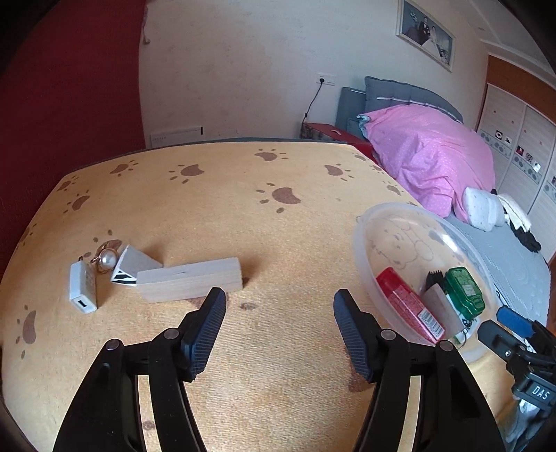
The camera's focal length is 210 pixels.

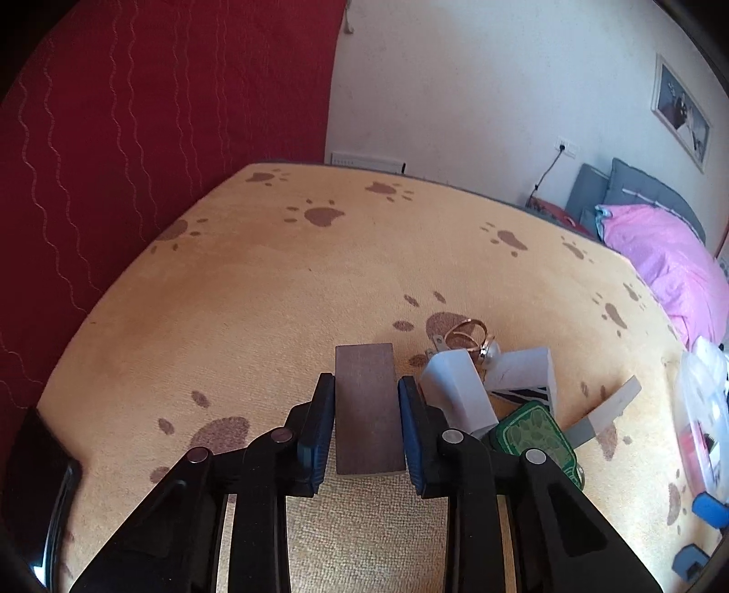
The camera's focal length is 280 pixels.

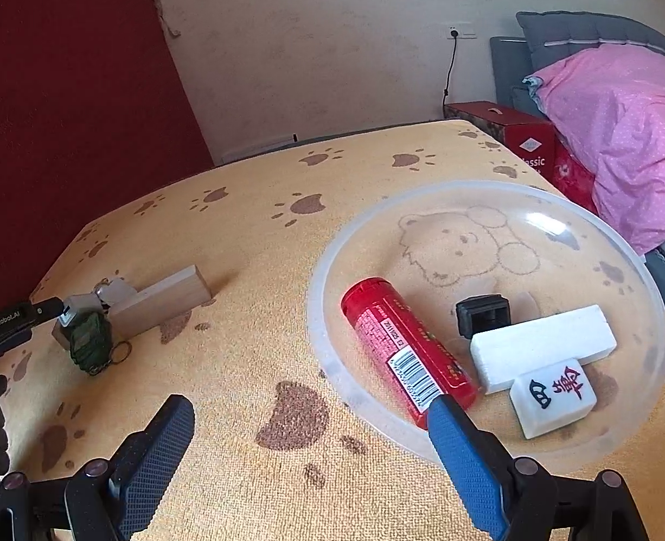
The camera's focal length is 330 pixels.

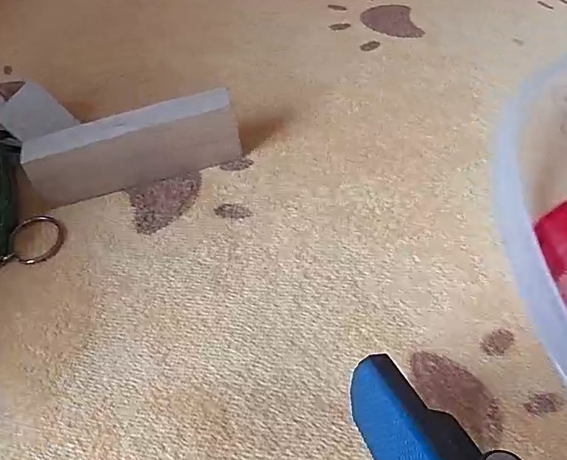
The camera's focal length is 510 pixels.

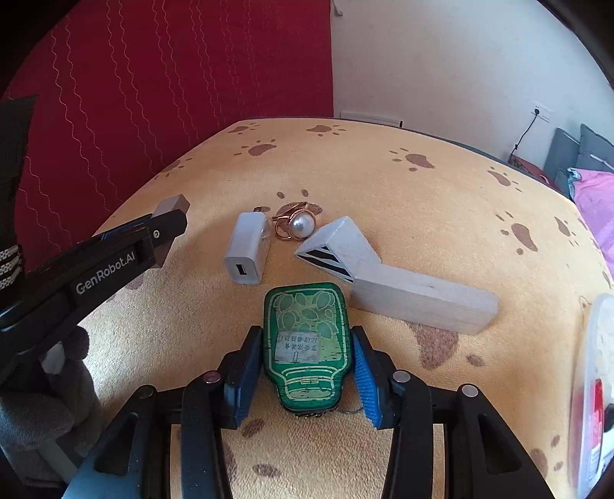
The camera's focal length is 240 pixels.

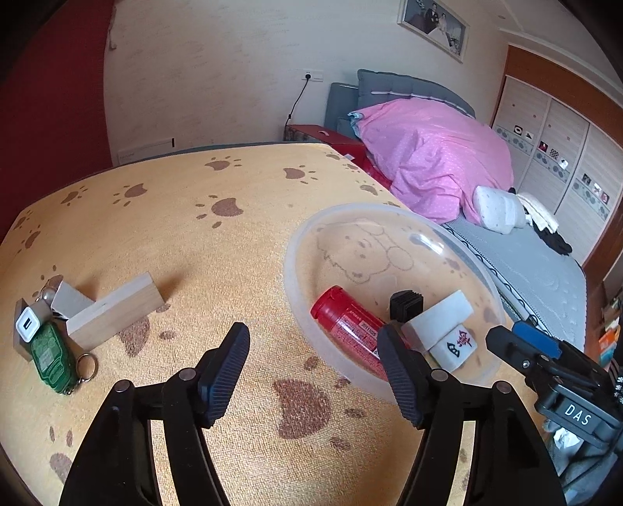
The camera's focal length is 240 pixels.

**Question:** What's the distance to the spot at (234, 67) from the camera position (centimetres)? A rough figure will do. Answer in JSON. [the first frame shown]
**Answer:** {"estimate_cm": 112}

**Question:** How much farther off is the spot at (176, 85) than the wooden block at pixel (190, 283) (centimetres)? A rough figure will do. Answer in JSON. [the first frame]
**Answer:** {"estimate_cm": 92}

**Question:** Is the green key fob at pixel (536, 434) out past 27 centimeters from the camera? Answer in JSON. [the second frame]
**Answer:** {"estimate": false}

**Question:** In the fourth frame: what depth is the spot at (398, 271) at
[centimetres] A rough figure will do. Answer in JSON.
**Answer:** {"estimate_cm": 18}

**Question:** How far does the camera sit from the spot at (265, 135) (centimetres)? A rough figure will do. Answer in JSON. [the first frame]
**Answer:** {"estimate_cm": 154}

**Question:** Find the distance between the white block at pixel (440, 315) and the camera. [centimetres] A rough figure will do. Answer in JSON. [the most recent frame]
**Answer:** {"estimate_cm": 19}

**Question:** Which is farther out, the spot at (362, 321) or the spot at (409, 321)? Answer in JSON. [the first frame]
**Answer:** {"estimate": "spot at (409, 321)"}

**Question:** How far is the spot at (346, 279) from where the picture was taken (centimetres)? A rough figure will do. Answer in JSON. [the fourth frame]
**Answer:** {"estimate_cm": 18}

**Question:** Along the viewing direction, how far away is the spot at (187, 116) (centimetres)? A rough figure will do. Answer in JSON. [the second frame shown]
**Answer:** {"estimate_cm": 22}

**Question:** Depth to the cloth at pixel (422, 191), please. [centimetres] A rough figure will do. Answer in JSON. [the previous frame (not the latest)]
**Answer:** {"estimate_cm": 22}

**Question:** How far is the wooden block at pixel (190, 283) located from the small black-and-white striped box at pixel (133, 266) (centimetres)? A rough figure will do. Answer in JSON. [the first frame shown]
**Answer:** {"estimate_cm": 6}

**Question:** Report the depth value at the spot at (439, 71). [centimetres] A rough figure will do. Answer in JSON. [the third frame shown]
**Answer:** {"estimate_cm": 141}

